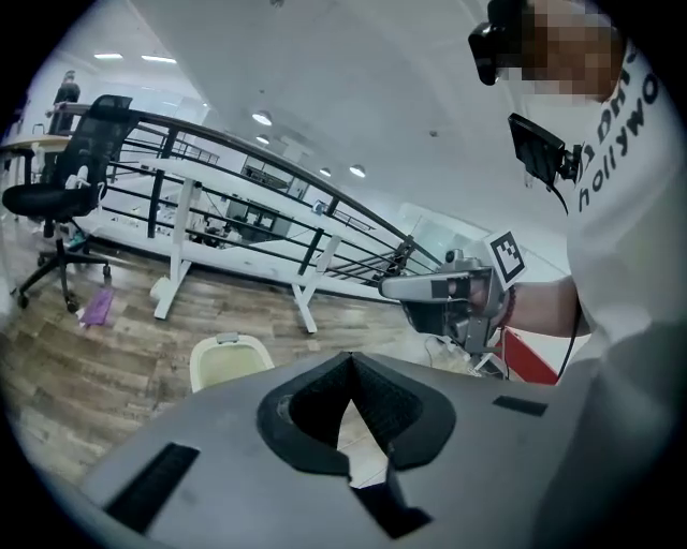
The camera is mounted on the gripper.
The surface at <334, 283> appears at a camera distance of 197.8 centimeters.
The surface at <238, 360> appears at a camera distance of 42.6 centimeters.
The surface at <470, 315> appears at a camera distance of 16.2 centimeters.
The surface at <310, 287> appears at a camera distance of 125.1 centimeters.
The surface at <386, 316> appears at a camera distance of 205.0 centimeters.
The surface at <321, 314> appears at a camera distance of 144.7 centimeters.
